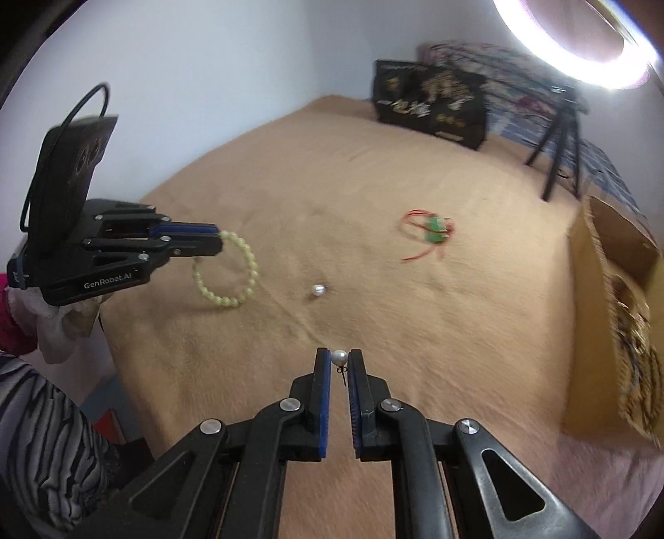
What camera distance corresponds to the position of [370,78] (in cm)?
66.5

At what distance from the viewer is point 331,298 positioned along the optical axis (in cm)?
19.8

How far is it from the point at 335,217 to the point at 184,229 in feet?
0.490

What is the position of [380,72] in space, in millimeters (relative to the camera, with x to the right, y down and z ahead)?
(94, -434, 371)

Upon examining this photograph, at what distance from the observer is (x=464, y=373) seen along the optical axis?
149mm

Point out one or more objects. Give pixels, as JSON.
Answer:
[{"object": "bead bracelet", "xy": [233, 270]}]

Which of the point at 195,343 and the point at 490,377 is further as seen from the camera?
the point at 195,343

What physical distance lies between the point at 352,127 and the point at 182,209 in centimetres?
35.0

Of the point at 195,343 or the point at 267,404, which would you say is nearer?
the point at 267,404

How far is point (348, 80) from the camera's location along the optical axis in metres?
0.614

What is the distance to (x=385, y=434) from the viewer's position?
0.208 ft

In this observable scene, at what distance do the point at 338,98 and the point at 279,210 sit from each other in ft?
1.785

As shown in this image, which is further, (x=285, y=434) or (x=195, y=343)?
(x=195, y=343)

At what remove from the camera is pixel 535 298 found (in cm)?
17.3

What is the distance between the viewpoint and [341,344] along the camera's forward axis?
174 mm

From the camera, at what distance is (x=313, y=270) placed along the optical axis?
217 millimetres

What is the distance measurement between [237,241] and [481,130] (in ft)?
1.432

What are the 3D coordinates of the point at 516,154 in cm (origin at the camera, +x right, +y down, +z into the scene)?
(36.6, -26.8, 36.1)
